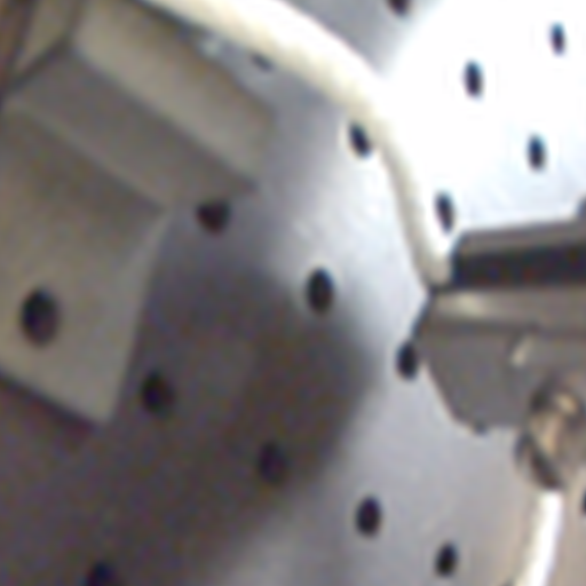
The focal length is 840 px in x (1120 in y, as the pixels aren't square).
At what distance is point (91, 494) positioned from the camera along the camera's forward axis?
0.410 ft

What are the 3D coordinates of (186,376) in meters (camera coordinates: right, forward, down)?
(-0.017, 0.136, 0.010)

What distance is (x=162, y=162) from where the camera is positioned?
114mm

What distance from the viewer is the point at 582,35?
204 millimetres

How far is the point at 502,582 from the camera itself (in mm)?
186

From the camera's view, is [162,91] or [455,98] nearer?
[162,91]

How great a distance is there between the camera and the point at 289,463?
0.489 ft

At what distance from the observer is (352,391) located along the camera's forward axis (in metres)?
0.157

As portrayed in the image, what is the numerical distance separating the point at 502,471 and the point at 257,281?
7.5 cm

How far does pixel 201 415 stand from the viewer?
0.451 feet

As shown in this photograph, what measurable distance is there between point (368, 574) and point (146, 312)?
0.202 feet

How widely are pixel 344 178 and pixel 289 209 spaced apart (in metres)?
0.014

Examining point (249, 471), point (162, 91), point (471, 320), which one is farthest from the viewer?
point (249, 471)

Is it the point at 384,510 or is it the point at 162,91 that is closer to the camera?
the point at 162,91

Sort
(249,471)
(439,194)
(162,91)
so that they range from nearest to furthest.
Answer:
(162,91), (249,471), (439,194)

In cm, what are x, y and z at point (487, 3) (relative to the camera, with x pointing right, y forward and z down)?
(4.4, 18.1, -4.9)

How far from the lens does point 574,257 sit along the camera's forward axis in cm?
11.9

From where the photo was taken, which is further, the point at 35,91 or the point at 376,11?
the point at 376,11

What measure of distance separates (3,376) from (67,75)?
35 millimetres

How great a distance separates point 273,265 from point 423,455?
4.8 centimetres

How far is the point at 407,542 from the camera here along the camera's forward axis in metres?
0.167

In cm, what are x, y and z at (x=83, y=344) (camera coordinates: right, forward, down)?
(-3.1, 12.1, 0.6)

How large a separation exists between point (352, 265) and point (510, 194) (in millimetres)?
50
